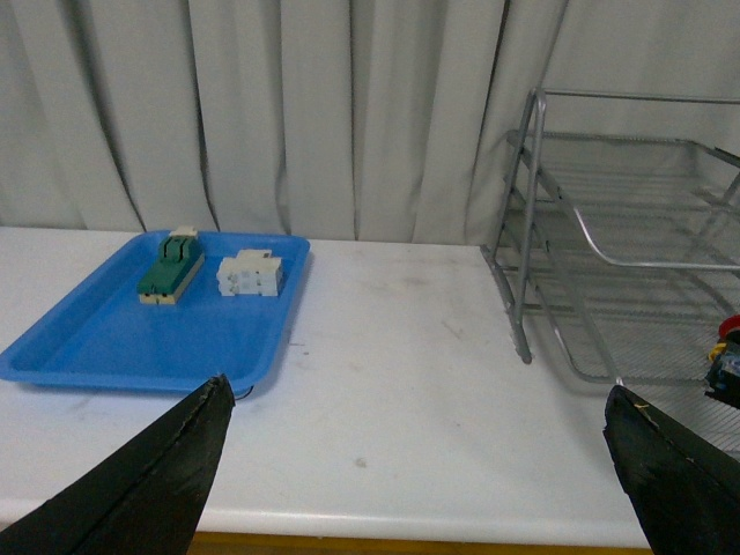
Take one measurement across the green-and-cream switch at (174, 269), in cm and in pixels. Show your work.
True size ≈ 5.3 cm
Endpoints: (156, 259), (191, 279)
Size in the image = sqrt((191 - 156)^2 + (279 - 259)^2) = 40 px
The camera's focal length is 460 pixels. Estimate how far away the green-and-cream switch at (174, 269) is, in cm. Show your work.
Depth = focal length * true size / size in the image = 460 * 5.3 / 40 = 61.0 cm
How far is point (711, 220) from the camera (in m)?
0.62
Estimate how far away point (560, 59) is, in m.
0.58
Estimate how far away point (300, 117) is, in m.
0.63
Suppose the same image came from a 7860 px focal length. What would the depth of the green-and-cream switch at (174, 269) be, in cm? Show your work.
Depth = focal length * true size / size in the image = 7860 * 5.3 / 40 = 1041.5 cm
